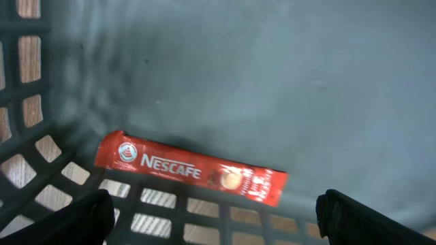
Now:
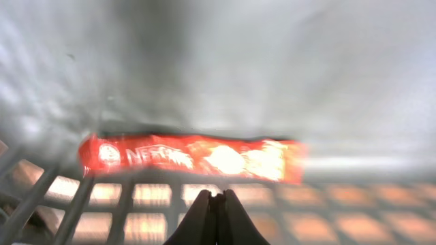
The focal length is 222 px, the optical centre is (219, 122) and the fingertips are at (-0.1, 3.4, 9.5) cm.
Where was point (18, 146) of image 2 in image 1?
[50, 122]
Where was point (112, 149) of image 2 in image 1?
[132, 150]
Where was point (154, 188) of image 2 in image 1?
[162, 196]
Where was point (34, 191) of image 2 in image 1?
[49, 170]
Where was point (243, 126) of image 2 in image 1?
[247, 155]
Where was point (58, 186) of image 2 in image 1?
[71, 172]
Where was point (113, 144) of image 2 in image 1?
[134, 145]
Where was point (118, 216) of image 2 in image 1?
[125, 214]
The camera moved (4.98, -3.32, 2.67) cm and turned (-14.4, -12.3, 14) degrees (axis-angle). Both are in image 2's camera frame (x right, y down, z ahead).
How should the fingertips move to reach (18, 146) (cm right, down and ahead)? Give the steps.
Match in image 1: (50, 122)
Lens distortion: small
Corrected for the turn = (50, 122) rotated by (14.4, 12.3, -14) degrees = (112, 100)
Shift in x = 112 - 18 = 94 px
Pixels from centre = 112 - 219 = -107 px
Depth = (focal length × move right - pixels from centre × move ahead) / shift = (222 × 4.98 - (-107) × 2.67) / 94 = (1105.56 - (-285.69)) / 94 = 1391.25 / 94 = 14.8 cm
Right of the camera ≈ -13.6 cm
Down from the camera ≈ 1.6 cm
From the fingertips = (right, down, depth) - fingertips = (-13.6, 1.6, 14.8) - (-0.1, 3.4, 9.5) = (-13.5, -1.8, 5.3) cm
If I closed now, would that point be between the fingertips? no
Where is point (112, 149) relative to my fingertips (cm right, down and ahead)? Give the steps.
Match in image 1: (132, 150)
Lens distortion: small
Corrected for the turn = (132, 150) rotated by (14.4, 12.3, -14) degrees = (186, 108)
Shift in x = 186 - 112 = 74 px
Pixels from centre = 186 - 219 = -33 px
Depth = (focal length × move right - pixels from centre × move ahead) / shift = (222 × 4.98 - (-33) × 2.67) / 74 = (1105.56 - (-88.11)) / 74 = 1193.67 / 74 = 16.1 cm
Right of the camera = (x - centre x) × depth / focal length = (112 - 219) × 16.1 / 222 = -7.8 cm
Down from the camera = (y - centre y) × depth / focal length = (149 - 122) × 16.1 / 222 = 2.0 cm
From the fingertips = (right, down, depth) - fingertips = (-7.8, 2.0, 16.1) - (-0.1, 3.4, 9.5) = (-7.7, -1.4, 6.6) cm
If I closed now, would that point be between the fingertips? no
